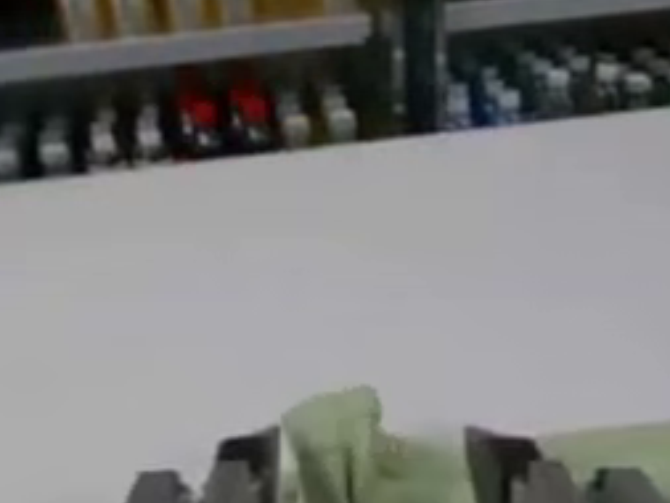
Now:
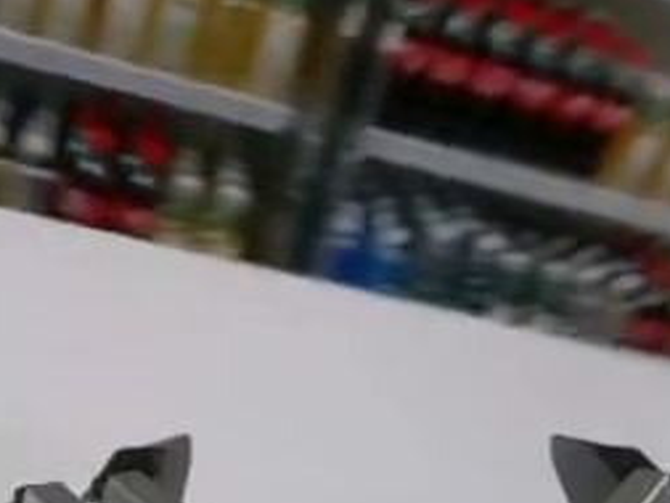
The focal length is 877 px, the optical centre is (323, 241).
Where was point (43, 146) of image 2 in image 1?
[155, 138]
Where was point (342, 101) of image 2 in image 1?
out of view
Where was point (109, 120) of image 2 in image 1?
[206, 92]
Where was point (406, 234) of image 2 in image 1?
[519, 95]
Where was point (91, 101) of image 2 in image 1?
[183, 81]
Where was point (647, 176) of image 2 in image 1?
out of view
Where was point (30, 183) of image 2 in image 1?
hidden
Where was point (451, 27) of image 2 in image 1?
out of view
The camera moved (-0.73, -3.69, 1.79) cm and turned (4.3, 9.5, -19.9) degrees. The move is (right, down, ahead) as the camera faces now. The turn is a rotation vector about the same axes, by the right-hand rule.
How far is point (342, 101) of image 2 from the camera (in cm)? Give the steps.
Same point in image 1: out of view, so can't triangulate
Depth ≈ 116.8 cm
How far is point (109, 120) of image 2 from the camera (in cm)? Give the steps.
Same point in image 1: (206, 92)
Lens distortion: small
Corrected for the turn = (206, 92) rotated by (-4.3, -9.5, 19.9) degrees = (107, 97)
Parallax in y = 97 − 120 = -23 px
Pixels from centre = 97 − 241 = -144 px
Depth = (focal length × move down − pixels from centre × move ahead) / parallax = (877 × (-3.69) − (-144) × 1.79) / (-23) = (-3236.13 − (-257.76)) / (-23) = -2978.37 / (-23) = 129.5 cm
